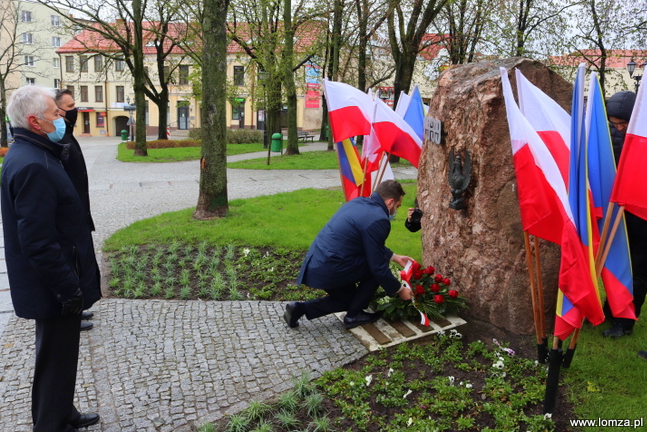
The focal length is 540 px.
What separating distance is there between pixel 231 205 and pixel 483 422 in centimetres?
763

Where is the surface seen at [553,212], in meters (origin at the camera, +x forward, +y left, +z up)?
(3.38, -1.44, 0.02)

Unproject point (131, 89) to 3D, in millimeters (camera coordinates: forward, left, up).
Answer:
(55914, 19918, 13122)

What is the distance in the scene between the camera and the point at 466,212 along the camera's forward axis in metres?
4.87

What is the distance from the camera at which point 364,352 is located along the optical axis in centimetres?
445

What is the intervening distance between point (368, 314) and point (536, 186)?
2.10 meters

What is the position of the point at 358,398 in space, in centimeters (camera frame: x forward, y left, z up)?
(375, -24, -126)

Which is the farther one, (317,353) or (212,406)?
(317,353)

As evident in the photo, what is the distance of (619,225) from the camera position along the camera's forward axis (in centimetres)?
334

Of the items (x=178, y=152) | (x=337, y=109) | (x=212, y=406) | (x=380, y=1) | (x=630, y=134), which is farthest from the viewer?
(x=178, y=152)

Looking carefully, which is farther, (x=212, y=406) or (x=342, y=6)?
(x=342, y=6)

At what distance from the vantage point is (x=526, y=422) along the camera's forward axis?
3462 mm

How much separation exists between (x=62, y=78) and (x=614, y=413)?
202ft

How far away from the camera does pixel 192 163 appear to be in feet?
66.6

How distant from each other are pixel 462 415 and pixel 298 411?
108 cm

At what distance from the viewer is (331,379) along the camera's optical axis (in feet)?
13.2

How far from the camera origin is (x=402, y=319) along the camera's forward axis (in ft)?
16.1

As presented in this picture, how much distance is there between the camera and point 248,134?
32.4 m

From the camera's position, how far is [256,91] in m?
26.2

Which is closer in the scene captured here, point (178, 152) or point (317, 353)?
point (317, 353)

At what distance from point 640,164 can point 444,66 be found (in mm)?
20605

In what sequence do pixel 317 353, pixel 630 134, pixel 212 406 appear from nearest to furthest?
pixel 630 134
pixel 212 406
pixel 317 353

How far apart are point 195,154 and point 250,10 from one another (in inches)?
267
